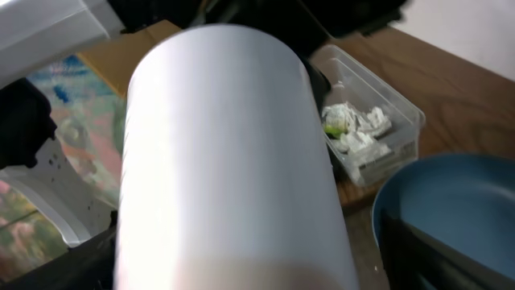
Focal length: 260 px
### How far is the green packet at (333, 130) in front of your fingers, counting only the gripper's forward direction? In inches, please. Leave out the unit.
15.7

### Operator check: the green packet at (333, 130) left or right of TCP?
right

### For the cup at (225, 161), what's the left/right correction for the gripper? In inches, please.
left: 0.3

### Teleop question: on the wrist feed, do I drive up or down to aim at the cup at (225, 161)?
up

